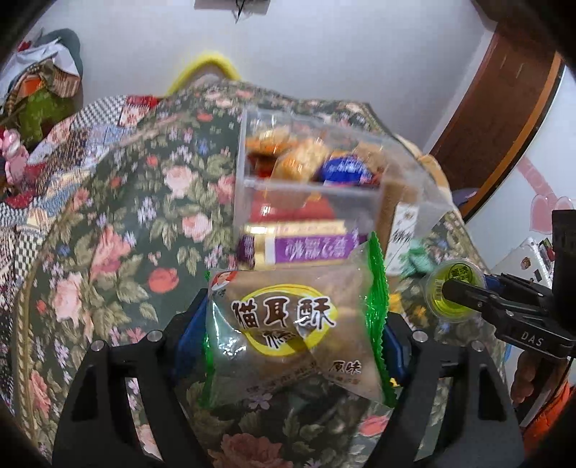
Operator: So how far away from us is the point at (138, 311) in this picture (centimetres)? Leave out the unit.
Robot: 14.2
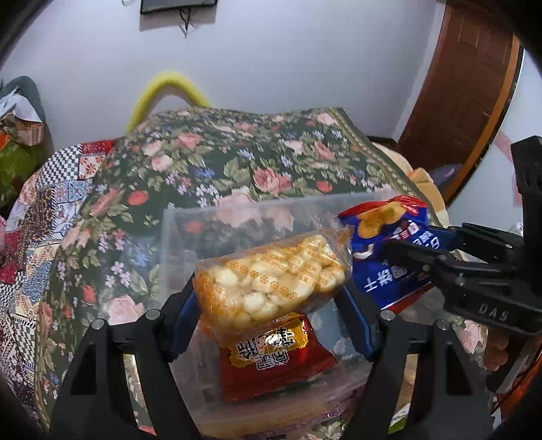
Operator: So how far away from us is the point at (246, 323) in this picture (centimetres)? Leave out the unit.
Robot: 7.2
